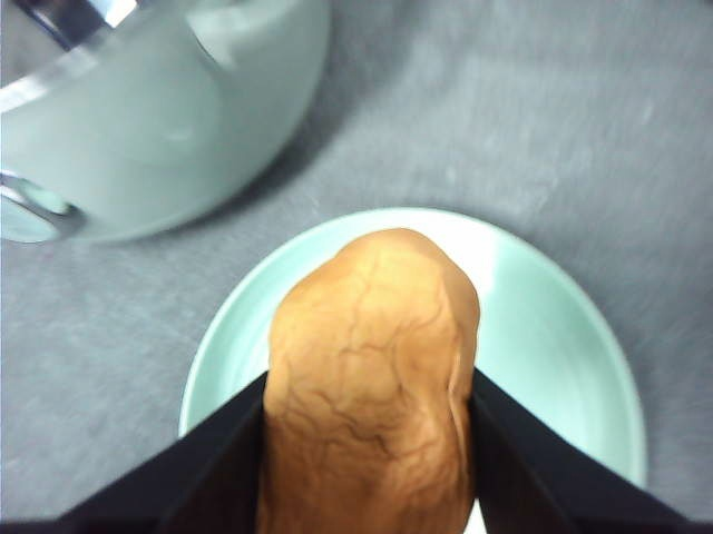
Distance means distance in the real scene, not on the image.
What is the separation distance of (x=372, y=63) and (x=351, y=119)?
40 mm

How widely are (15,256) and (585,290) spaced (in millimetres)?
335

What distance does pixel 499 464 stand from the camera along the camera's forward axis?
9.3 centimetres

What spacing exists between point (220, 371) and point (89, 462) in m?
0.091

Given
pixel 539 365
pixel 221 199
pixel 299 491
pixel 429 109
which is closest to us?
pixel 299 491

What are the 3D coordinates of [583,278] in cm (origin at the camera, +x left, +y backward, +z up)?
(-10.8, -25.1, -0.6)

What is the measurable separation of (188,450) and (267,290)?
0.574 ft

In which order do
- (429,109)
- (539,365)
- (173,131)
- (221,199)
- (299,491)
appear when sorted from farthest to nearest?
(429,109)
(221,199)
(539,365)
(173,131)
(299,491)

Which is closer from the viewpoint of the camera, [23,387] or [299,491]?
[299,491]

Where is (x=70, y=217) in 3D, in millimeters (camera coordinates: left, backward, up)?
(136, -234, 22)

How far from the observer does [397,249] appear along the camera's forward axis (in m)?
0.104

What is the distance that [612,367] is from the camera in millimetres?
216

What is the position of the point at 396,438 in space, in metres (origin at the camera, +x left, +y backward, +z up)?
(-0.005, -0.090, -0.031)

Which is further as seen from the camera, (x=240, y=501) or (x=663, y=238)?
(x=663, y=238)

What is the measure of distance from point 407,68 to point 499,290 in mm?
149

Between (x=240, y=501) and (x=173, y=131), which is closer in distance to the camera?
(x=240, y=501)

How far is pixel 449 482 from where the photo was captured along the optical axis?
91 mm

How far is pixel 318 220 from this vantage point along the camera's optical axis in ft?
0.939

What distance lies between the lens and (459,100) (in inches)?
11.49

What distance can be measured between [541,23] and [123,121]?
237 millimetres

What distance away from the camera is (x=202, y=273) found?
0.290 m

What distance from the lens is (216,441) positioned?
0.089 m

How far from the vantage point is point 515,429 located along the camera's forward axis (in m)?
0.094
